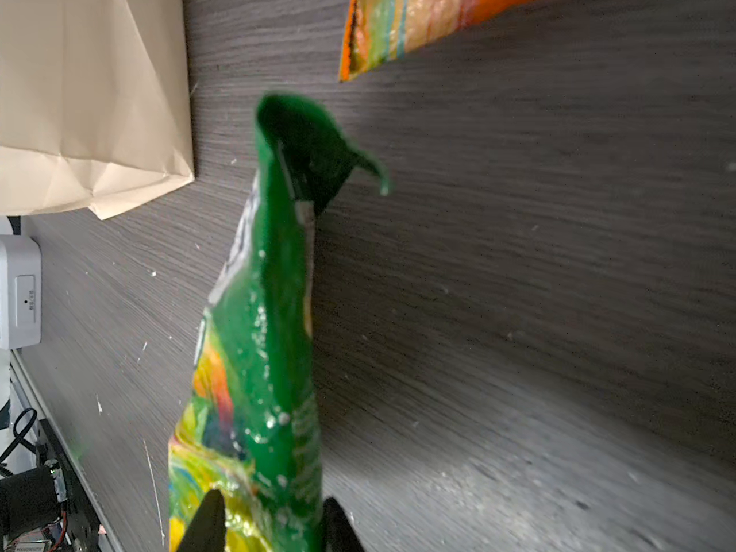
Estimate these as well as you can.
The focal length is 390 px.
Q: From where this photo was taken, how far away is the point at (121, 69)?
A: about 180 millimetres
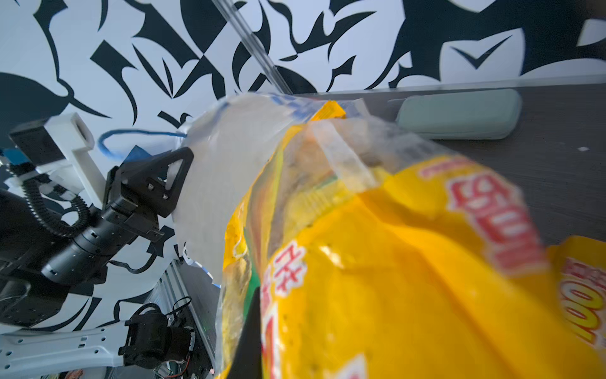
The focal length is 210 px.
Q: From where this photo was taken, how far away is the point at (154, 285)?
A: about 741 millimetres
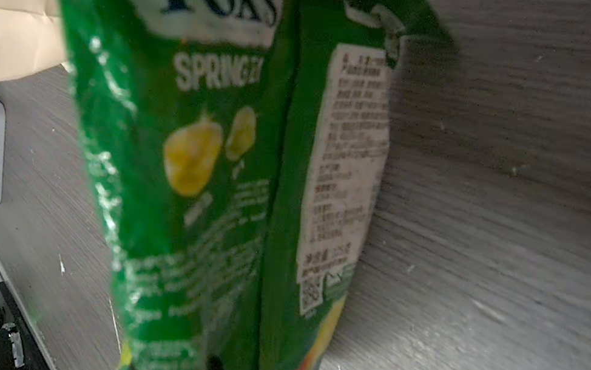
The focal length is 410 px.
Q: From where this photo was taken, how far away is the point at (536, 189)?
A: about 142 millimetres
